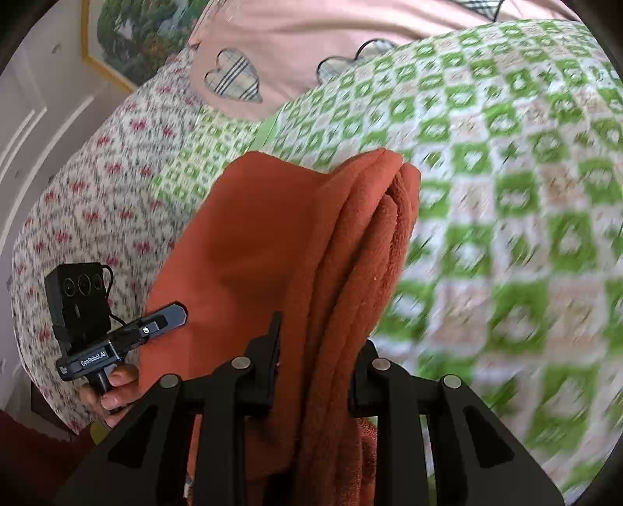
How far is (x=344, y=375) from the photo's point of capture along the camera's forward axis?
0.247 ft

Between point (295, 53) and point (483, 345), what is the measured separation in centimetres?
57.3

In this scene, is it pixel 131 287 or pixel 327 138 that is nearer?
pixel 327 138

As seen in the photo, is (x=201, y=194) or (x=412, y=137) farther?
(x=201, y=194)

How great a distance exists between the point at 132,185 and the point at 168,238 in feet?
0.675

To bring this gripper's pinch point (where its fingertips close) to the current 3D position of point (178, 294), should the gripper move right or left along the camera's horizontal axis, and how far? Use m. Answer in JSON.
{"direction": "left", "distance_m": 0.116}

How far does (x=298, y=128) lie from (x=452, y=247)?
0.396m

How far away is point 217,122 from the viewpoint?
0.635 metres

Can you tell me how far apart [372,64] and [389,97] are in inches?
5.22

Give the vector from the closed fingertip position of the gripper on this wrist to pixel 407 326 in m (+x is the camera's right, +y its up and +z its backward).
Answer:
(0.067, -0.012, -0.021)

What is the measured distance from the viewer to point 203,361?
5.93 inches

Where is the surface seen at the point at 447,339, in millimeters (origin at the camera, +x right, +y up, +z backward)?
(87, -52, -125)

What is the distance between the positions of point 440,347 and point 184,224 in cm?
76.6

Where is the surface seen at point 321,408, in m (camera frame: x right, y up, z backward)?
(0.004, -0.052, -0.070)

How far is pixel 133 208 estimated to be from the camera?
0.553 metres

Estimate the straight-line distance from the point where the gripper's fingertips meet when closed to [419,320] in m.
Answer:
0.076

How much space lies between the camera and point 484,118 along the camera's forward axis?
166mm

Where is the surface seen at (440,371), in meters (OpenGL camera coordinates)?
(0.080, -0.070, -0.117)

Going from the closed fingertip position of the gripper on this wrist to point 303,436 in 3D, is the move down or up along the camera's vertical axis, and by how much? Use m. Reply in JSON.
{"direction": "down", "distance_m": 0.028}

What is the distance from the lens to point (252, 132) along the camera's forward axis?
66.4cm

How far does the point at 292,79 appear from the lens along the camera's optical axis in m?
0.456

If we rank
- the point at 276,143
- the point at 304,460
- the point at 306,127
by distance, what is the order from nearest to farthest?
the point at 304,460 → the point at 306,127 → the point at 276,143

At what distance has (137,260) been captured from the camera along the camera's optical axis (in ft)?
1.853

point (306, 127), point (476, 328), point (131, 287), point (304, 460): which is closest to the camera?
point (304, 460)

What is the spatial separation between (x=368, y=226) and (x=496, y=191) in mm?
137

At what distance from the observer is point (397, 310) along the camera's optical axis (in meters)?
0.163

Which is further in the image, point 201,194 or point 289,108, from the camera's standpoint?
point 201,194
